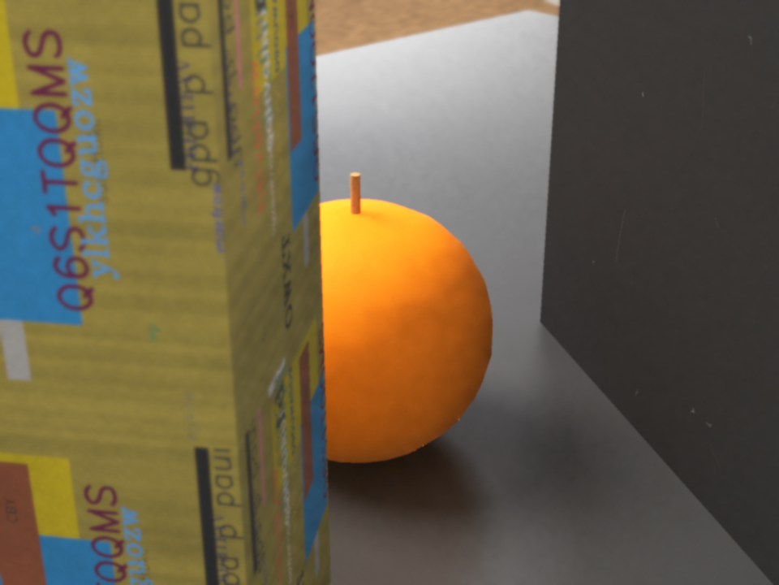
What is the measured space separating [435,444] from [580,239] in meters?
0.08

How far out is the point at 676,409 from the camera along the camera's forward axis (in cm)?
30.0

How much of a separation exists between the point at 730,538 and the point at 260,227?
16.4 centimetres

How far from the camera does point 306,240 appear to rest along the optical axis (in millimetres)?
202

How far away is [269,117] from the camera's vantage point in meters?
0.17

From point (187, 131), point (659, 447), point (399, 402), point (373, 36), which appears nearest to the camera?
point (187, 131)

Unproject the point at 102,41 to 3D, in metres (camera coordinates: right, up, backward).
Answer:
(-0.035, 0.031, -0.143)

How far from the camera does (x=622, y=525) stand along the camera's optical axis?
0.936ft

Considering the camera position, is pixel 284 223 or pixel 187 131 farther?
pixel 284 223

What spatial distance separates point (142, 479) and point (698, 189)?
0.16 m

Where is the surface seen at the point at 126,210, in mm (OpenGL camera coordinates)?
(-34, 11, -153)

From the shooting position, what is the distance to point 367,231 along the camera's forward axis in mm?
286

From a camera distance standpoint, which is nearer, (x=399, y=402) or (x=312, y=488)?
(x=312, y=488)

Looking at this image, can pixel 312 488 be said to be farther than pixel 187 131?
Yes

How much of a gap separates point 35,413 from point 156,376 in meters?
0.02

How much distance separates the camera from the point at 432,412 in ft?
0.94

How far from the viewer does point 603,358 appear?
13.37 inches

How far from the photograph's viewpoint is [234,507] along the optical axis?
0.17 metres

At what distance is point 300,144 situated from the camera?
0.19 meters

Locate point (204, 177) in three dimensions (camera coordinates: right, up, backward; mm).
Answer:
(-24, 15, -149)

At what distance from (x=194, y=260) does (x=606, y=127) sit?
190 mm

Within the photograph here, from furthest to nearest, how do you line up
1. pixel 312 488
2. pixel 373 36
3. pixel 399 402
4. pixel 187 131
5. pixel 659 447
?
pixel 373 36 → pixel 659 447 → pixel 399 402 → pixel 312 488 → pixel 187 131
